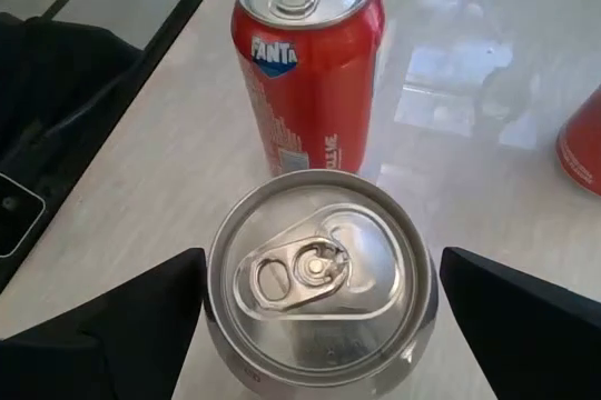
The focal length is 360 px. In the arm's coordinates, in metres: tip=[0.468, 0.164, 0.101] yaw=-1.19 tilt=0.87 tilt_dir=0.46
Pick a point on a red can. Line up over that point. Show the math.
Red can: at (600, 145)
Going straight down, the gripper lands at: (329, 261)
Offset right in the picture ≈ 0.148 m
Offset up in the picture ≈ 0.083 m
Picture right, in the arm's axes = (cos(yaw), sin(yaw)) = (cos(-1.19), sin(-1.19)) = (0.372, -0.928)
Picture up, in the arm's axes = (-sin(yaw), cos(yaw)) = (0.928, 0.372)
Move = offset right × picture right + offset up × picture up = 0.148 × (0.372, -0.928) + 0.083 × (0.928, 0.372) = (0.132, -0.106) m
Target = tip + move = (0.468, 0.164) + (0.132, -0.106) = (0.600, 0.058) m
Length of the move = √(0.132² + (-0.106)²) = 0.169 m
Lined up before moving (within 0.02 m)? 0.169 ≥ 0.02, so no
